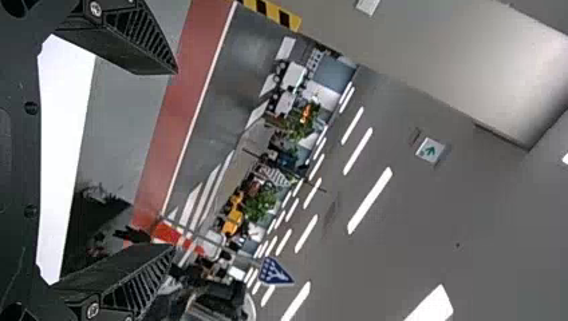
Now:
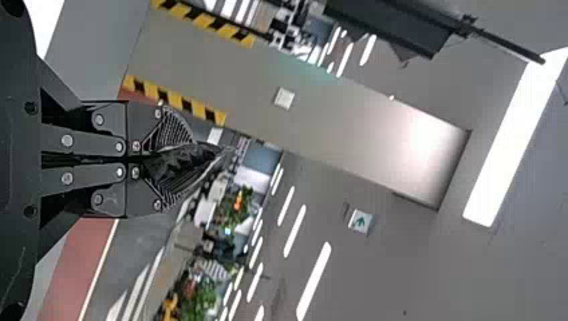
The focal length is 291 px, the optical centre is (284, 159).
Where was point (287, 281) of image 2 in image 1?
[343, 197]
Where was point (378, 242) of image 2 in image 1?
[445, 174]
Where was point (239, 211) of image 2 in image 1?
[304, 126]
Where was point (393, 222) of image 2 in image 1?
[468, 156]
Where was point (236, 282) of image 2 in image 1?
[295, 191]
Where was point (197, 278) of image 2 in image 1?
[261, 182]
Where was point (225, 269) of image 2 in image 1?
[286, 178]
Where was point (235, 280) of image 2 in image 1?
[294, 188]
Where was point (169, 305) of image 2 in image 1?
[236, 200]
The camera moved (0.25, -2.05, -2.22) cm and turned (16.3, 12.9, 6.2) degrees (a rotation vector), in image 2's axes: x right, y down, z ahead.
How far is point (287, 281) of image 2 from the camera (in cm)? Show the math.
In image 1: (343, 197)
Lens distortion: small
Without the rotation = (343, 197) rotated by (-16.3, -12.9, -6.2) degrees = (287, 282)
Disparity in y = 282 - 281 = 1 px, too small to triangulate
Depth by eye ≈ 591.5 cm
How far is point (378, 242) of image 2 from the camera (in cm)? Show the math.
In image 1: (445, 174)
Lens distortion: small
Without the rotation = (445, 174) rotated by (-16.3, -12.9, -6.2) degrees = (378, 241)
Disparity in y = 241 - 242 = -1 px, too small to triangulate
Depth by eye ≈ 310.5 cm
